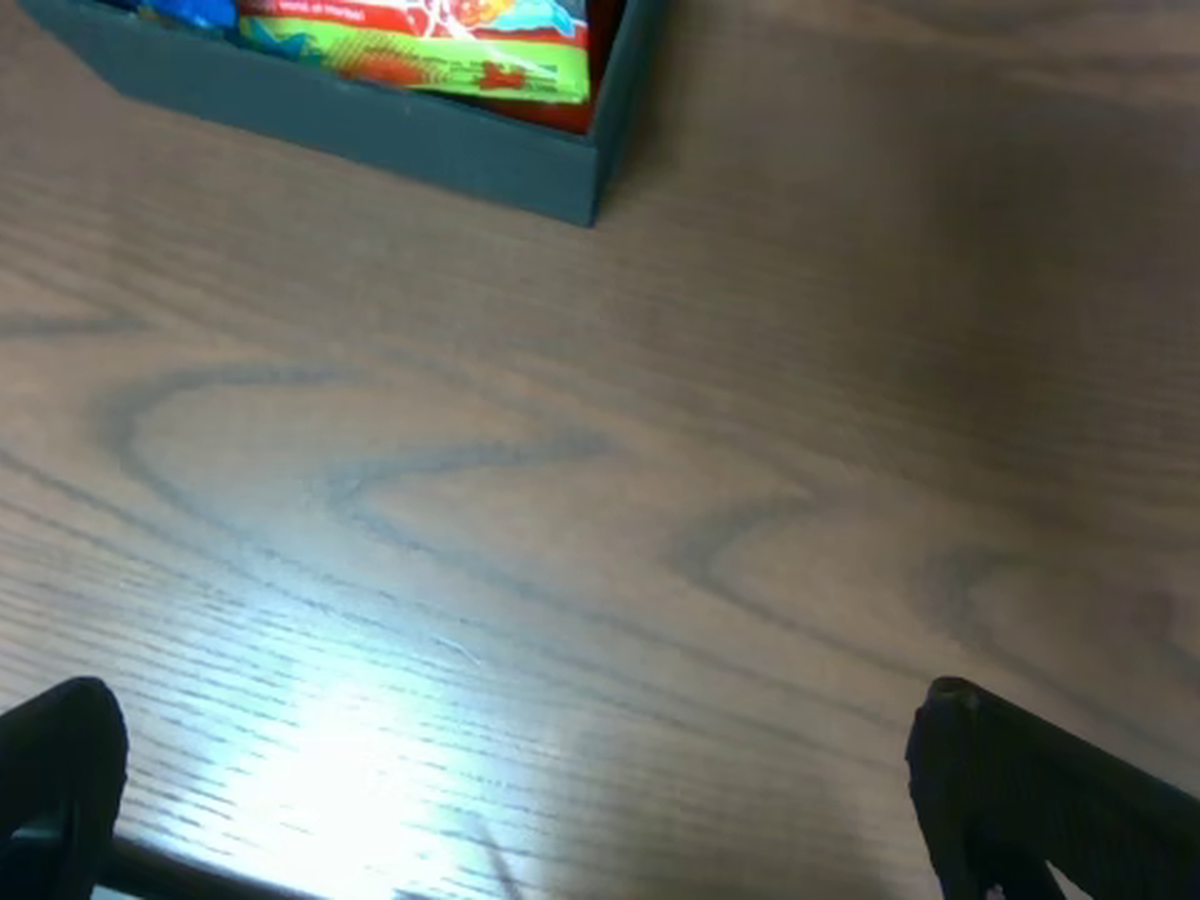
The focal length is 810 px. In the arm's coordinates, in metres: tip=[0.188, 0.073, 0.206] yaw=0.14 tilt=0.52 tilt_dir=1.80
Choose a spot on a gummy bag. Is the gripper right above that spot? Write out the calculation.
Gummy bag: pixel (488, 48)
Spot straight below the gripper: (544, 589)
Error right in the image ≈ -0.015 m
Error up in the image ≈ 0.162 m
Image right, in the arm's axes = (cos(yaw), sin(yaw)) = (cos(0.14), sin(0.14)) = (0.990, 0.140)
Image up, in the arm's axes = (-sin(yaw), cos(yaw)) = (-0.140, 0.990)
Move = error right × image right + error up × image up = -0.015 × (0.990, 0.140) + 0.162 × (-0.140, 0.990) = (-0.038, 0.158) m
New position = tip + move = (0.188, 0.073) + (-0.038, 0.158) = (0.150, 0.231) m
Length of the move = √((-0.038)² + 0.158²) = 0.163 m
Lined up (within 0.02 m)? 0.163 ≥ 0.02, so no
